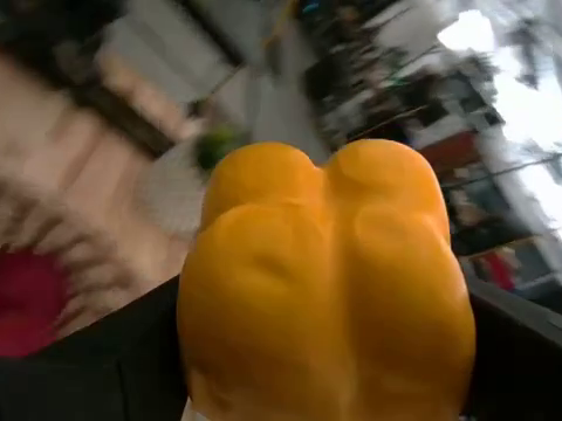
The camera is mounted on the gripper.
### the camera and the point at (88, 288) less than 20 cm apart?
Nope

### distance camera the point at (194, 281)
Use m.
About 0.07 m

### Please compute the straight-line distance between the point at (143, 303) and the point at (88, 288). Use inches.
About 14 in

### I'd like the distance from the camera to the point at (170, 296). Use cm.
About 8 cm

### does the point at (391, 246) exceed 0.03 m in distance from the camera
Yep

